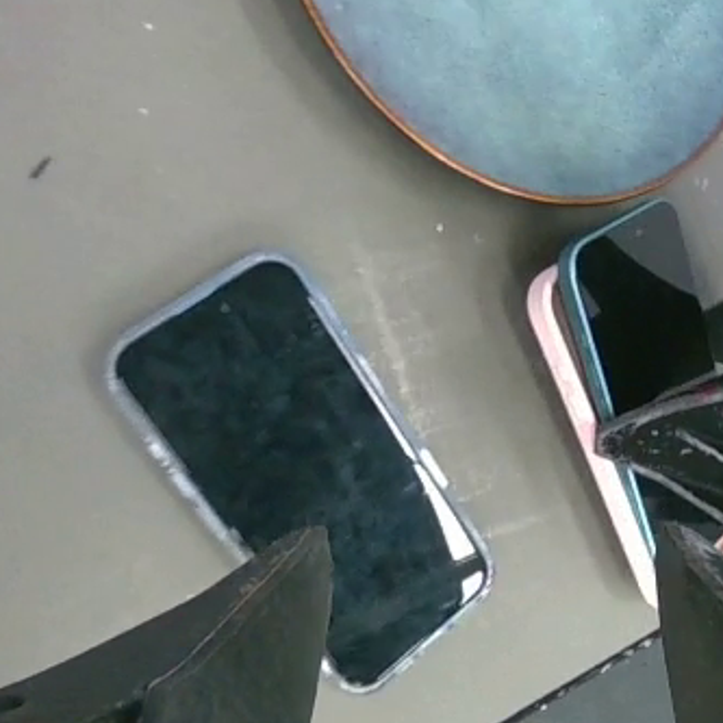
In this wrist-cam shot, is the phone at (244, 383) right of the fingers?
No
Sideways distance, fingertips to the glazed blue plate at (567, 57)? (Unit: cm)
My estimate is 2.9cm right.
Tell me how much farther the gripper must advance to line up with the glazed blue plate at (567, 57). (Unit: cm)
Looks like 24.9cm.
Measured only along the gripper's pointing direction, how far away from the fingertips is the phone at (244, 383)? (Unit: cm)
11.3cm or so.
